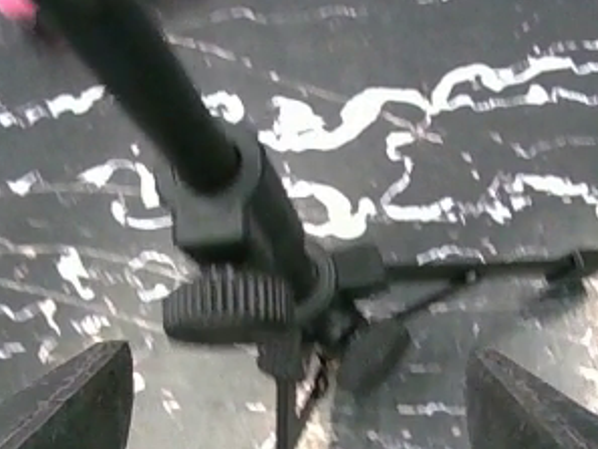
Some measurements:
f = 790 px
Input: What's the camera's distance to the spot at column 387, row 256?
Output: The spot at column 387, row 256 sits about 30.0 cm away.
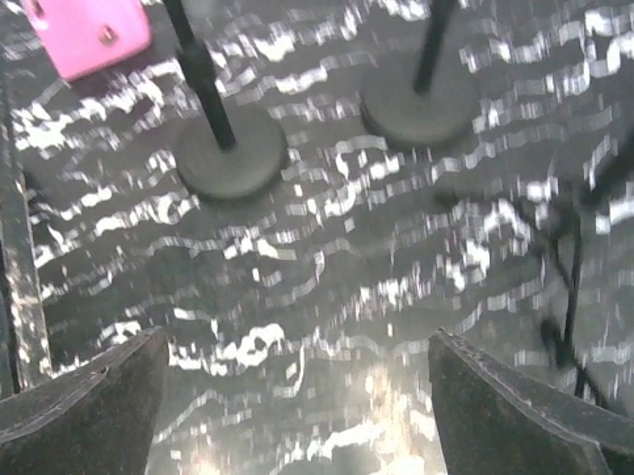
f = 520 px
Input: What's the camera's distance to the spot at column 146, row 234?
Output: The spot at column 146, row 234 sits about 48.0 cm away.
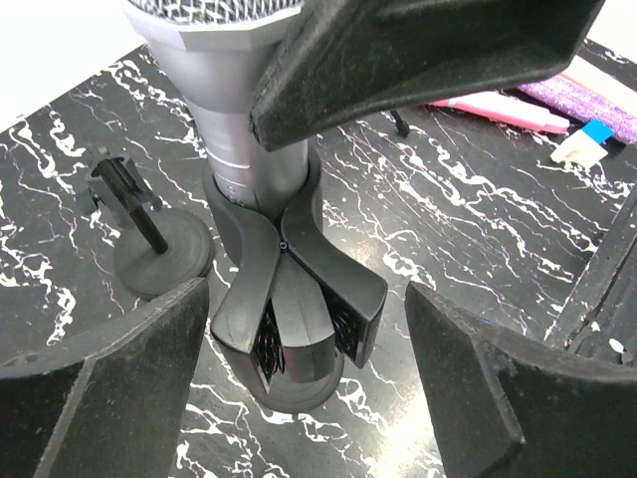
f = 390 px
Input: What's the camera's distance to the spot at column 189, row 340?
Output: The spot at column 189, row 340 sits about 12.7 cm away.
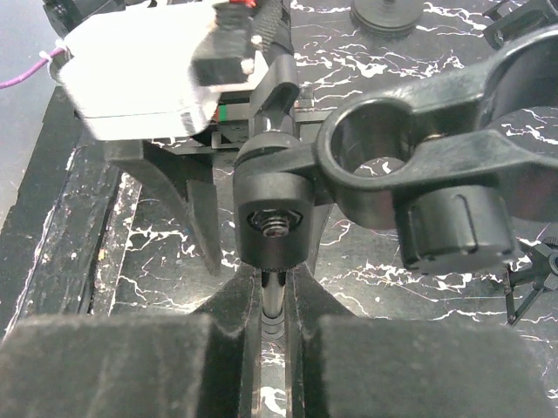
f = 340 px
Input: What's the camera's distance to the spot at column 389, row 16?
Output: The spot at column 389, row 16 sits about 51.0 cm away.
